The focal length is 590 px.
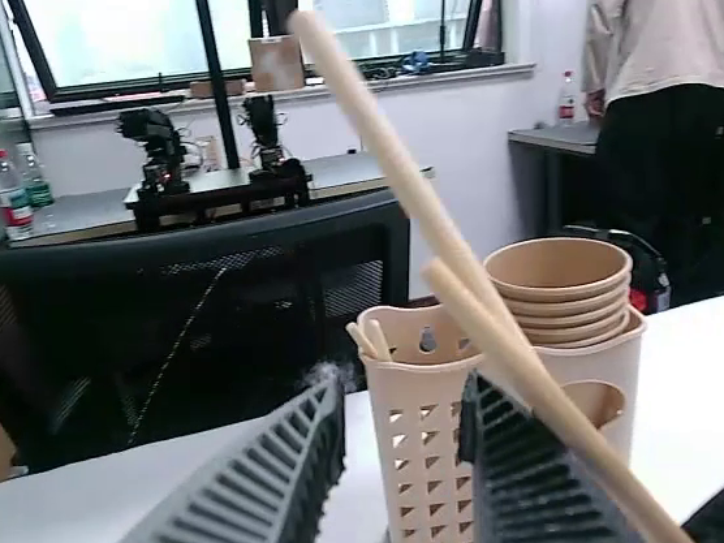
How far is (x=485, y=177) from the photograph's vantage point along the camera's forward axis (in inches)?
89.28

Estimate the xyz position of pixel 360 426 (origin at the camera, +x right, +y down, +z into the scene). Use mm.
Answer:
(-2, 131, 494)

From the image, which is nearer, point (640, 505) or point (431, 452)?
point (640, 505)

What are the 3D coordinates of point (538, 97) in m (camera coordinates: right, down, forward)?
(0.675, -0.667, 2.250)

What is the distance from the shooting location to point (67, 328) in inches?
21.31

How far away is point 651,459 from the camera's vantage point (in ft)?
1.32

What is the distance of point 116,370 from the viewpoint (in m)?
0.58

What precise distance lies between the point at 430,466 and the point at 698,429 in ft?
0.81

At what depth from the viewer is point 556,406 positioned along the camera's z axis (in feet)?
0.32

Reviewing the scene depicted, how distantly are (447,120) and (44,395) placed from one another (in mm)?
1809

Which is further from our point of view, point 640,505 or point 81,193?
point 81,193

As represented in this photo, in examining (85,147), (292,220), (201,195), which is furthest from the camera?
(85,147)

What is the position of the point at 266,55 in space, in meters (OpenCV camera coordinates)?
(-0.306, -0.692, 1.912)

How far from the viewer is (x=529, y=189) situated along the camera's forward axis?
7.711 feet

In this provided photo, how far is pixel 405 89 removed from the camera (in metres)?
2.06

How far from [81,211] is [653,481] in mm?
1479

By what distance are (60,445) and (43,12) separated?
5.264ft

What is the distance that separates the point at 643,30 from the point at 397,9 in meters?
0.99

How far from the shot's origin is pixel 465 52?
2.32 meters

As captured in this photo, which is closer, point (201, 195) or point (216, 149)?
point (201, 195)

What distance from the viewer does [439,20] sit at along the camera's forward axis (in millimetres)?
2288

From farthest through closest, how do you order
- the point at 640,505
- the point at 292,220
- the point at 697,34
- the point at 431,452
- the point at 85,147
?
the point at 85,147 → the point at 697,34 → the point at 292,220 → the point at 431,452 → the point at 640,505

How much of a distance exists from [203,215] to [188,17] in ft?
3.37
